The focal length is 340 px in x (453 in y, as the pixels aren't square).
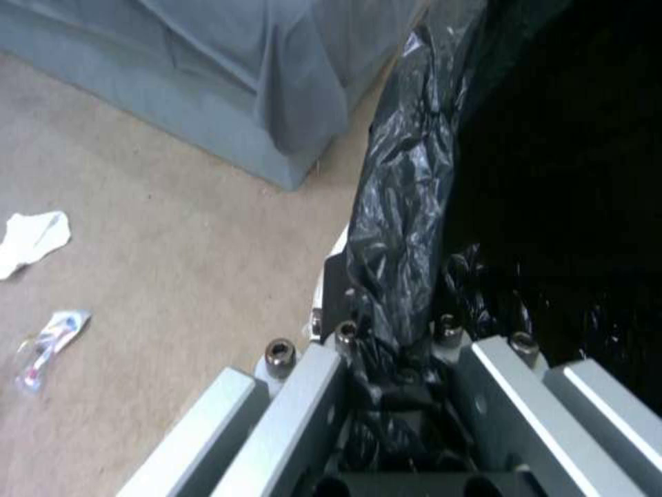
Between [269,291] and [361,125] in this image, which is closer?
[269,291]

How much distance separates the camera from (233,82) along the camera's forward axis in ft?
1.891

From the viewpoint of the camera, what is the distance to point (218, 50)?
54.5 centimetres

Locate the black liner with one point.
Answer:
(406, 227)

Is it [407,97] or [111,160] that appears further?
[111,160]

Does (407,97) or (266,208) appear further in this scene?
(266,208)

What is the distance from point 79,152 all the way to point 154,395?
1.922ft

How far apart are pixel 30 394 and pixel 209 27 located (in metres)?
0.521

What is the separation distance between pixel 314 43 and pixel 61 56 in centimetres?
83.1

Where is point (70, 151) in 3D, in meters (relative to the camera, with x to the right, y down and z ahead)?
(-0.646, -0.192, 0.836)

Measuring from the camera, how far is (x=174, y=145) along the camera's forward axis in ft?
2.676

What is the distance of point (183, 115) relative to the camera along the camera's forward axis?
749mm

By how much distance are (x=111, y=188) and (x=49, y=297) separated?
0.217 meters

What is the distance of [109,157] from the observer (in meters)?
0.813

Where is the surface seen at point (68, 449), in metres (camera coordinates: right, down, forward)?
(-0.378, 0.212, 0.486)

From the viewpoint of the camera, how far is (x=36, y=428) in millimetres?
506

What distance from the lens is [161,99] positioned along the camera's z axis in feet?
2.488

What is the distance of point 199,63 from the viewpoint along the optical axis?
0.596 metres
